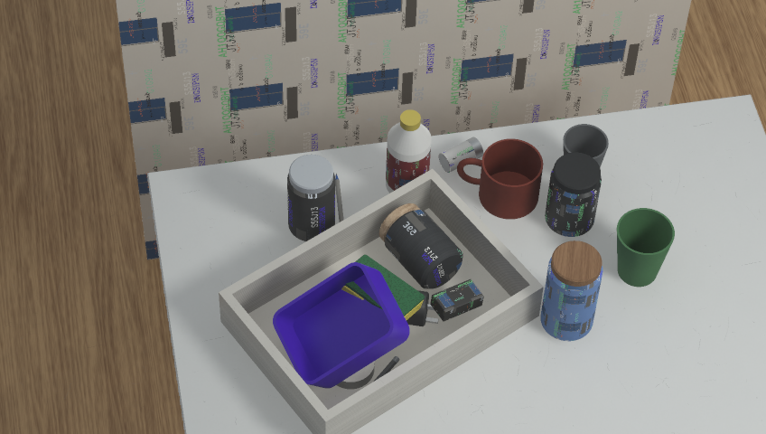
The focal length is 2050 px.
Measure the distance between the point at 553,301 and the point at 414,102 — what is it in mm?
813

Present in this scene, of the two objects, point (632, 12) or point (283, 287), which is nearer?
point (283, 287)

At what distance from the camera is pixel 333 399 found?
2.877 m

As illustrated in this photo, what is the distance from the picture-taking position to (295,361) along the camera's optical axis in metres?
2.838

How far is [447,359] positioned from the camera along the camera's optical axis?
2.877 meters

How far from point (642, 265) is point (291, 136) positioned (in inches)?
34.83

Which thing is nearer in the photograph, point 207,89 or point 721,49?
point 207,89

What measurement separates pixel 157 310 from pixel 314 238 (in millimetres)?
887

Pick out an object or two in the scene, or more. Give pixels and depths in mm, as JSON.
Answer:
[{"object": "box", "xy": [456, 300], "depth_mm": 2913}]

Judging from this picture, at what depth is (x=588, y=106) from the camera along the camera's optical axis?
12.153 ft

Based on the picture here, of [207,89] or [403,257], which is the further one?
[207,89]

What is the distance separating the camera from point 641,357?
2.933m

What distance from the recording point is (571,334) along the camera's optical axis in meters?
2.927

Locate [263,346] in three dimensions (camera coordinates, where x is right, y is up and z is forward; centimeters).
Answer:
(-16.6, -18.0, 284.1)

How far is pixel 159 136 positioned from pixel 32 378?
0.507 m

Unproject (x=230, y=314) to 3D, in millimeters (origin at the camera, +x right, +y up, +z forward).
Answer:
(-215, -137, 2894)

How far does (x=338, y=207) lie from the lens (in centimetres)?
307.2

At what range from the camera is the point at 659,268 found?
117.72 inches
